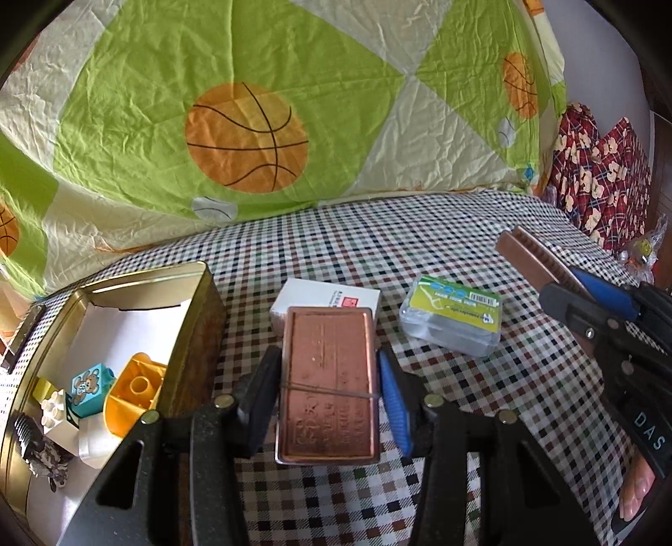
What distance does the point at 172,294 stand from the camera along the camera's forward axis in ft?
0.69

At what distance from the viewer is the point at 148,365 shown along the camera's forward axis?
0.380ft

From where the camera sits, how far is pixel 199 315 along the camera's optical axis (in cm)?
15.6

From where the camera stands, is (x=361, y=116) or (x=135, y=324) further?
(x=361, y=116)

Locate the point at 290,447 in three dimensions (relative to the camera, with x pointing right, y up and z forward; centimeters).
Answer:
(-1.5, -6.1, 8.4)

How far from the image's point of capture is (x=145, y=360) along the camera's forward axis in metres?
0.12

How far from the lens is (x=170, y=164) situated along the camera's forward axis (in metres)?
0.25

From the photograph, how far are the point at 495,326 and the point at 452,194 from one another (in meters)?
0.34

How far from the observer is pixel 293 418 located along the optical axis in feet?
0.30

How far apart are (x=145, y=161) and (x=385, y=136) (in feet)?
1.08

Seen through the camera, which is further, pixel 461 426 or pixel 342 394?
pixel 342 394

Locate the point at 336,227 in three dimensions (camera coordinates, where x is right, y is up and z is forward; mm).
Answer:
(11, 77, 326)

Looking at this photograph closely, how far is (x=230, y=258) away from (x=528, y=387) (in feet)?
1.06

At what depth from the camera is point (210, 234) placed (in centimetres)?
34.8

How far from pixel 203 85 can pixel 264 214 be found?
8.18 inches

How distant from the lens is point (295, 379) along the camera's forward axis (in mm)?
102

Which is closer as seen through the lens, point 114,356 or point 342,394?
point 342,394
